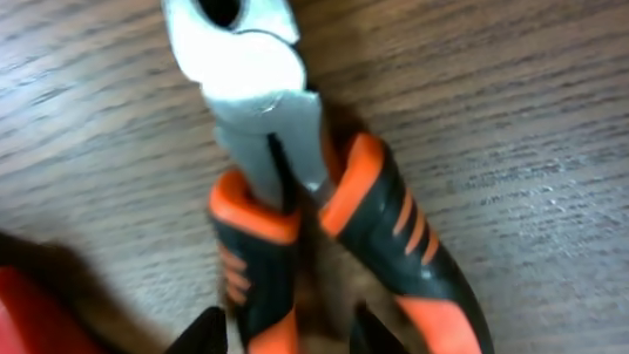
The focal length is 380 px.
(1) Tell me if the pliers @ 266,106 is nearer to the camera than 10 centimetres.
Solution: Yes
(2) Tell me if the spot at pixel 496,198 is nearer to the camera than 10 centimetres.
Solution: Yes
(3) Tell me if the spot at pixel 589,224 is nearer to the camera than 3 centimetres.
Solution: No
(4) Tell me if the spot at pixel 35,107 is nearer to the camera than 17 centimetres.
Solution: Yes
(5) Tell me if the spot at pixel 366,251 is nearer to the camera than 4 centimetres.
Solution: No
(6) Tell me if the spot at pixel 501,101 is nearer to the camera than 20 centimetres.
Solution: Yes
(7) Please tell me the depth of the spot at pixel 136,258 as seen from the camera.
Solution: 9.1 centimetres
